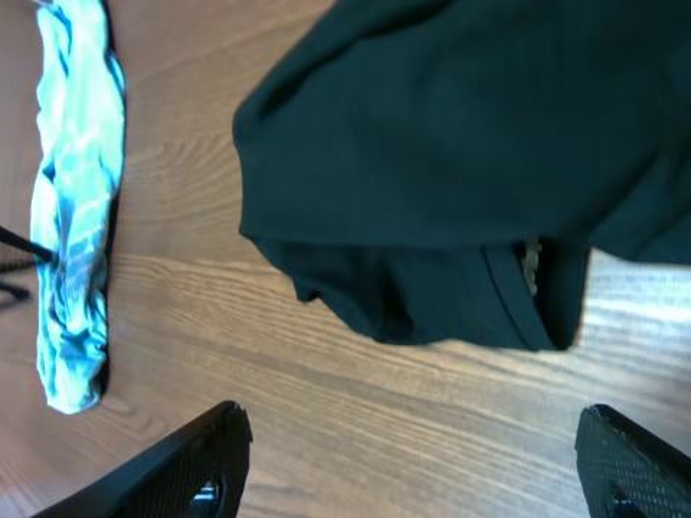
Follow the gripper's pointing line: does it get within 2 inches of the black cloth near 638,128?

no

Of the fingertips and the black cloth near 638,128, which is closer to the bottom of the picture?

the fingertips

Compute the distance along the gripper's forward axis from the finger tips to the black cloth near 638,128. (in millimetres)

122 millimetres

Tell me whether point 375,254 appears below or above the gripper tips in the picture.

above

